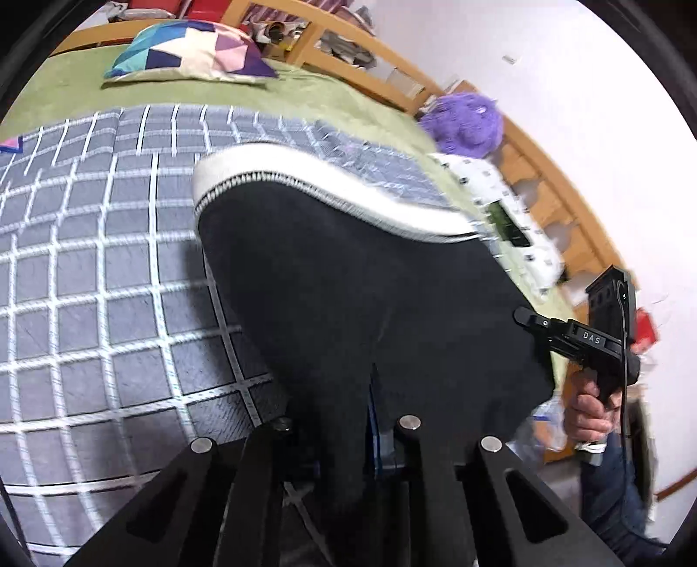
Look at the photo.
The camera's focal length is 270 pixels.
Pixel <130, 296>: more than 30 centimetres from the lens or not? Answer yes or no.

No

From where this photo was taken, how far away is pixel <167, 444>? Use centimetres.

10.7 centimetres

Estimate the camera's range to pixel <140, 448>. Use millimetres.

96 millimetres

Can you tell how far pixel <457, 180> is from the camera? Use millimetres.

833 millimetres

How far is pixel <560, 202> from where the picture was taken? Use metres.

0.828 metres

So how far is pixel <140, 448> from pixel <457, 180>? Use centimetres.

103.9 centimetres

